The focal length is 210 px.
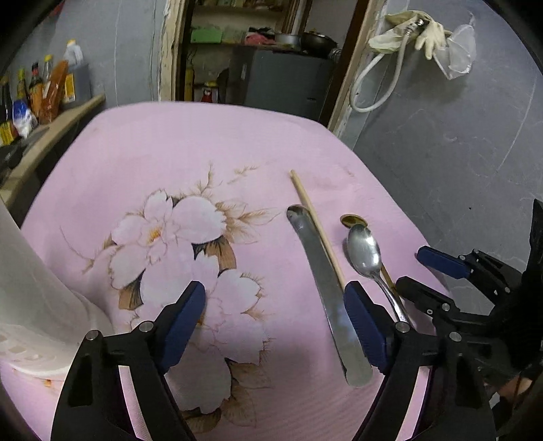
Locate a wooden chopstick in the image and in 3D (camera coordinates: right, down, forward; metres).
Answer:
[314,215], at (0.038, -0.012, 0.192)

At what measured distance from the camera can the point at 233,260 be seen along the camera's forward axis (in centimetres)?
15.0

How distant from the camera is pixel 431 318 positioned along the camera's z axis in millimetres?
139

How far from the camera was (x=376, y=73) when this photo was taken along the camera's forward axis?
1.996 ft

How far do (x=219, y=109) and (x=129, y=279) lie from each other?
1.026 ft

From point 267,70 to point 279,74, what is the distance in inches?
2.80

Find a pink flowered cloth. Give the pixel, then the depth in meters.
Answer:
[170,153], 0.211 meters

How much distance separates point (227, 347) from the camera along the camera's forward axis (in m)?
0.109

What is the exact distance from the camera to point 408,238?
0.652ft

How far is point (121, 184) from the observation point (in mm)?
169

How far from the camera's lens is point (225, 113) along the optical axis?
1.000 ft

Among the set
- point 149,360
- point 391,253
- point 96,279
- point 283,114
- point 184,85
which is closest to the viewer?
point 149,360

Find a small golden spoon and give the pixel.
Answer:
(353, 221)

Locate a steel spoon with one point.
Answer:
(365,253)

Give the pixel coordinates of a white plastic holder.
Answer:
(34, 288)

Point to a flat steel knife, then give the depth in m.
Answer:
(326, 288), 0.149 m

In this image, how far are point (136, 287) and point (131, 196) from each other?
0.094m

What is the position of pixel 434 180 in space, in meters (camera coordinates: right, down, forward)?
(0.549, -0.166, 0.538)

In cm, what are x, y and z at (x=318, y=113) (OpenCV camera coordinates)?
(28.6, -71.6, 113.3)

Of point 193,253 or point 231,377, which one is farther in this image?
point 193,253

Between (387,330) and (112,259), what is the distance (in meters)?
0.178

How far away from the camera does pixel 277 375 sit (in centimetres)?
10.5

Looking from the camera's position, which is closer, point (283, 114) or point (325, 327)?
point (325, 327)
